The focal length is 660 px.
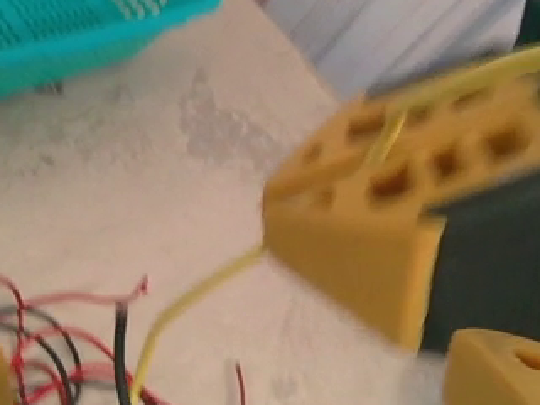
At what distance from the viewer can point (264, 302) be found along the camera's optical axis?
1.822 ft

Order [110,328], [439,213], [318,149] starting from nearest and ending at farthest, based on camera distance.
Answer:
[439,213] < [318,149] < [110,328]

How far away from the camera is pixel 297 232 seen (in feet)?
0.473

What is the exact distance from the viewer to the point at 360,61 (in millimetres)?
807

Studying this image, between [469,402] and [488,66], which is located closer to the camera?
[469,402]

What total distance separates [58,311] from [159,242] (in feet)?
0.339

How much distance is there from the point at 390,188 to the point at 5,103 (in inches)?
17.52

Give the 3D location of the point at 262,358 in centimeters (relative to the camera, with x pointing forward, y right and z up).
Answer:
(52.8, -0.7, -11.9)

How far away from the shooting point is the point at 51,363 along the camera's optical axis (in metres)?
0.435

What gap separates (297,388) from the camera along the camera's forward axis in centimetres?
53.2

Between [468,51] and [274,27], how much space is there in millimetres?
219

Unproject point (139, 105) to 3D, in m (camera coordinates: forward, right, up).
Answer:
(0.588, -0.119, 0.088)

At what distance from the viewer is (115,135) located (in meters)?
0.556

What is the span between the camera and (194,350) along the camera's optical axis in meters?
0.499

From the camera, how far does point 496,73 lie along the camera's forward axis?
0.145m

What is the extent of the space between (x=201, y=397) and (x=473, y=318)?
1.223 ft

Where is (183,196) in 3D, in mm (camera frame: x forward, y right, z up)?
(564, -75, 6)

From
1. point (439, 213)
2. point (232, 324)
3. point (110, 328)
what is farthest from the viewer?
point (232, 324)

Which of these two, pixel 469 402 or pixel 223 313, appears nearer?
pixel 469 402

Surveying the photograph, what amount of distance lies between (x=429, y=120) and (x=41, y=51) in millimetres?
341

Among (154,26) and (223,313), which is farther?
(223,313)

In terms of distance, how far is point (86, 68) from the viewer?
557mm

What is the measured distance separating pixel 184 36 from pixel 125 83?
0.111m
